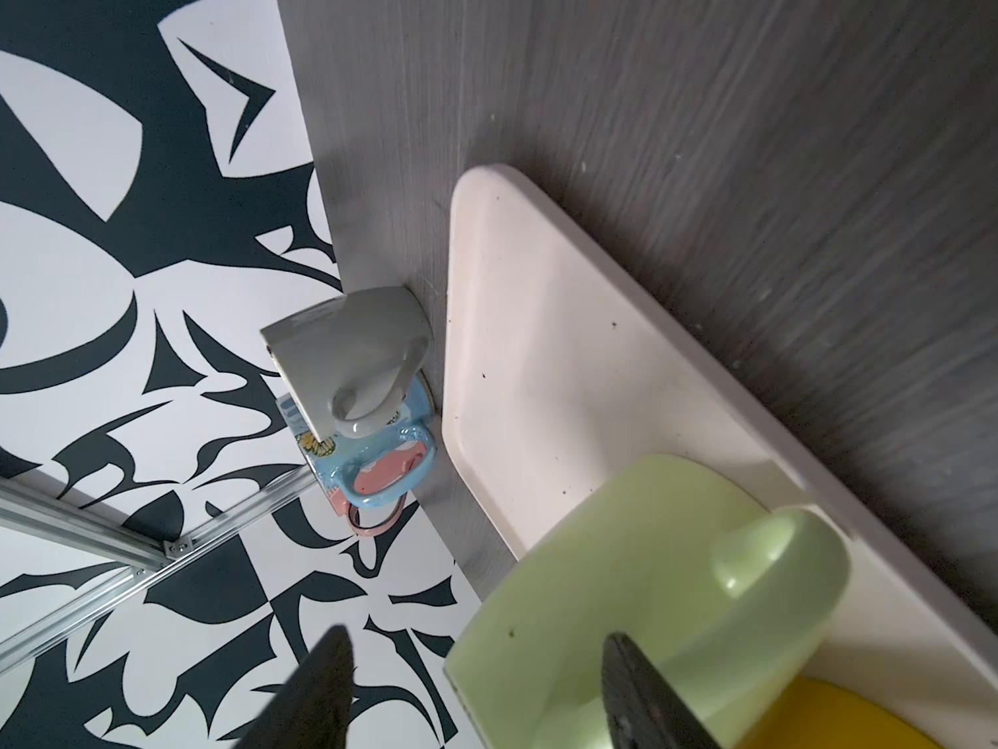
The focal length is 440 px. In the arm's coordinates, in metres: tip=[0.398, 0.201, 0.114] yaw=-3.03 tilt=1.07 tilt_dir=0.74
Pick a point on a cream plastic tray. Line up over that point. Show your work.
Cream plastic tray: pixel (585, 384)
Spot straight below the gripper: (773, 420)
Offset right in the image: about -0.058 m
Offset up in the image: about -0.048 m, ignoring height (the point only appears above the landing spot because of the viewpoint)
Image right, in the arm's axes = (cos(yaw), sin(yaw)) = (cos(-3.03), sin(-3.03)) = (-0.994, -0.111)
Image up, in the arm's axes = (-sin(yaw), cos(yaw)) = (0.111, -0.994)
Move = offset right * image right + offset up * image up = -0.058 * (-0.994, -0.111) + (-0.048) * (0.111, -0.994) = (0.052, 0.054) m
Target = tip + move = (0.398, 0.201) + (0.052, 0.054) = (0.450, 0.255) m
Length of the move = sqrt(0.052^2 + 0.054^2) = 0.075 m
Lined up before the move (within 0.02 m)? 0.075 >= 0.02, so no
